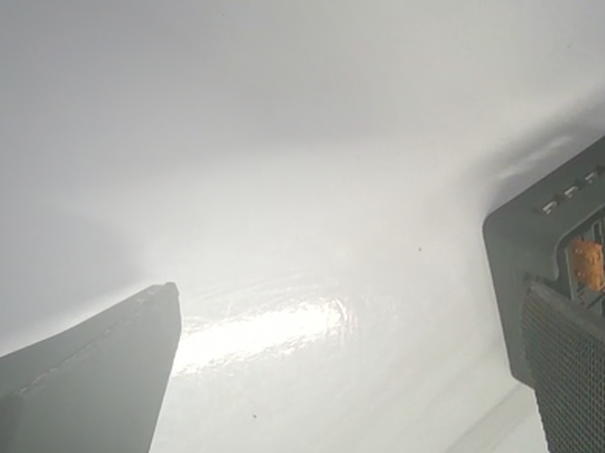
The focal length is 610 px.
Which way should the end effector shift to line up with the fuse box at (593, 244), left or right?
right
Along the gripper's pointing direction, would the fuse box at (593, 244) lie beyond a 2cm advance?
yes
